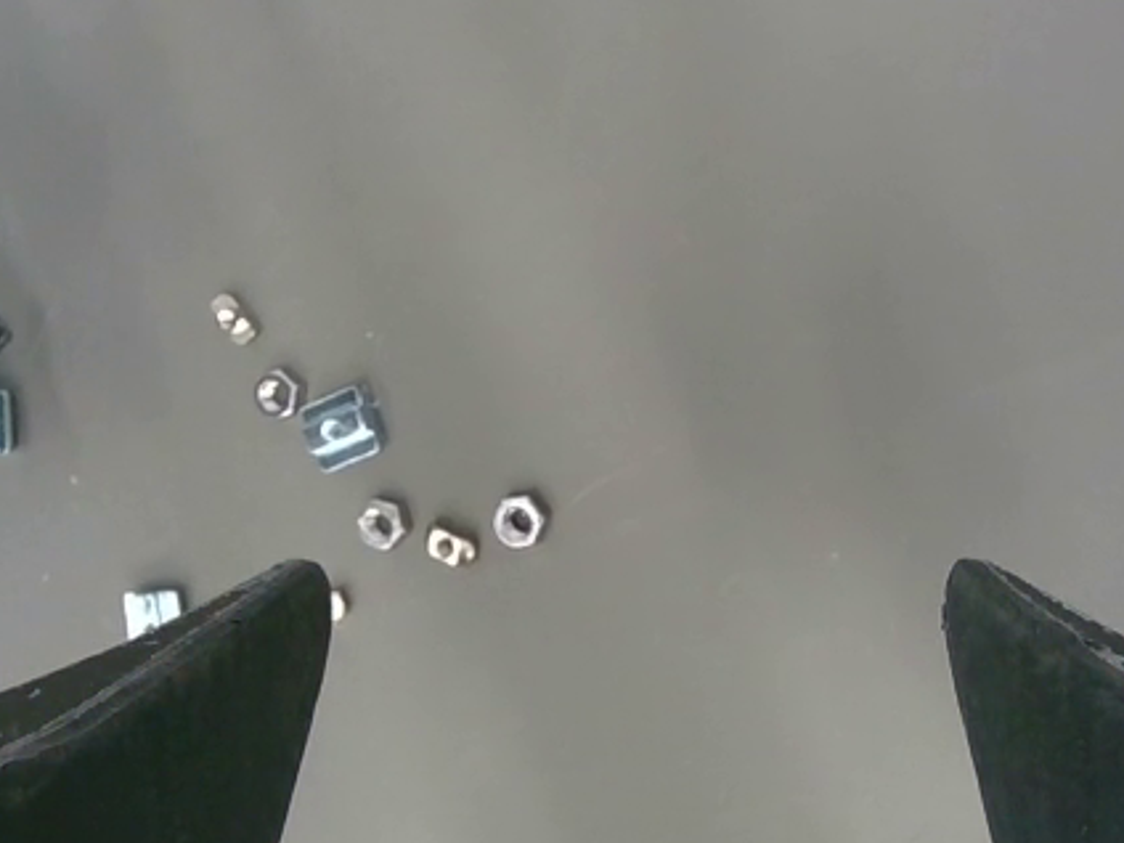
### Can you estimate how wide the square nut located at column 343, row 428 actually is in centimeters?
2.3

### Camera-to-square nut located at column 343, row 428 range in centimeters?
28.8

